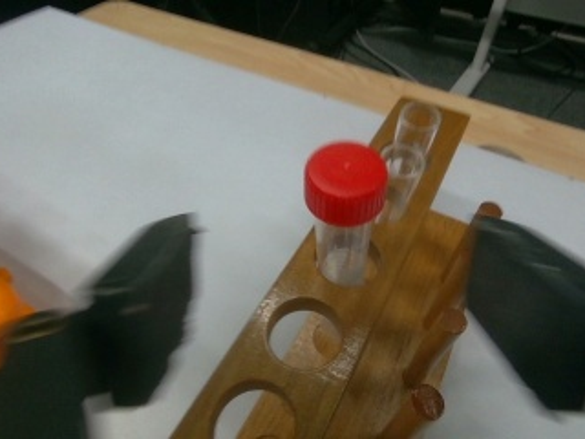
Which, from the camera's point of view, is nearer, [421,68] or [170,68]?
[170,68]

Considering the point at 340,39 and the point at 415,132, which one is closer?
the point at 415,132

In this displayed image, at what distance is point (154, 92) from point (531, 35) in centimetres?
189.0

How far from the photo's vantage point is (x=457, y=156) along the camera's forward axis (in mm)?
299

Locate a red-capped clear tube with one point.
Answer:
[346, 214]

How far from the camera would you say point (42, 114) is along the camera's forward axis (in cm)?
34.3

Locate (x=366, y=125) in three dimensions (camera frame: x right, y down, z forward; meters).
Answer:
(0.061, -0.077, 0.325)

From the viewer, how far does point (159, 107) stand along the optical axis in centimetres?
34.7

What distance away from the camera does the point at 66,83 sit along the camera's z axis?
376mm

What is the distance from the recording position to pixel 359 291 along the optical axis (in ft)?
0.415

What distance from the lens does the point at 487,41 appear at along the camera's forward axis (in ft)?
4.653

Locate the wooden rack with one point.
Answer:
(306, 366)

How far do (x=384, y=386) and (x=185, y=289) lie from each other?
0.126 m

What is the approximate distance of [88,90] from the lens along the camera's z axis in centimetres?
36.7

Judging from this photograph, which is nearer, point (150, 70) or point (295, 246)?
point (295, 246)

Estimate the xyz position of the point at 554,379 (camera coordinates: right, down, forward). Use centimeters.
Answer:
(4.3, 2.7, 6.5)

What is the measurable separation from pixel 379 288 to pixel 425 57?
5.802 ft

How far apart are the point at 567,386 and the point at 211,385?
0.269 feet

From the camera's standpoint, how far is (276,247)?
245 millimetres
